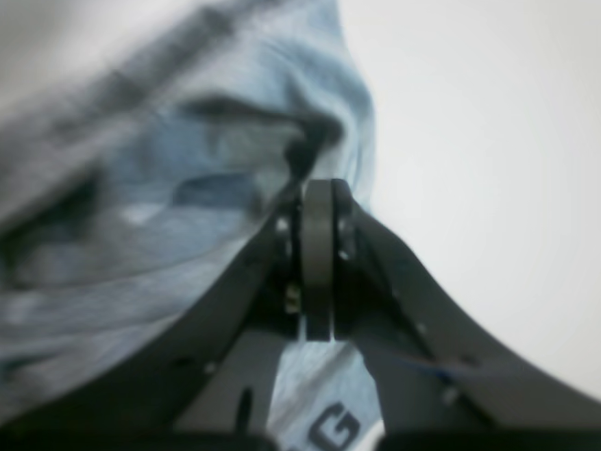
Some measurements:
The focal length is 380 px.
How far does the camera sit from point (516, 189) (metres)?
0.242 metres
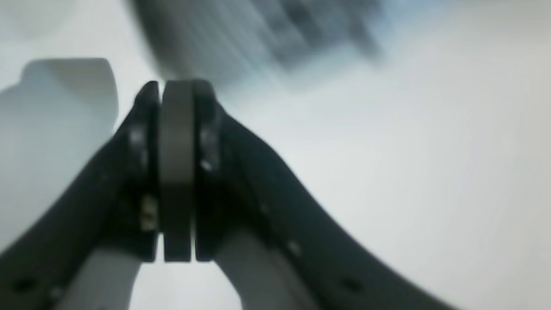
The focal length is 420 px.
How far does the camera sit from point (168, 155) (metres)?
0.088 metres
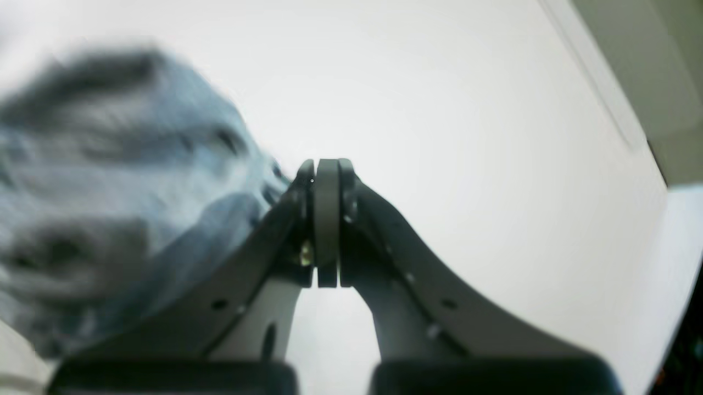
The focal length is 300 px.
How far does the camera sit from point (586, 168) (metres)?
0.422 metres
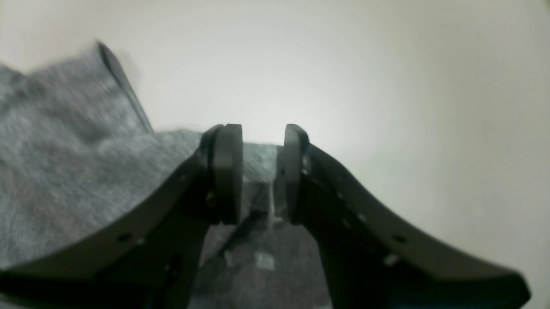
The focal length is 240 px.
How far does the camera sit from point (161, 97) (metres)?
0.161 metres
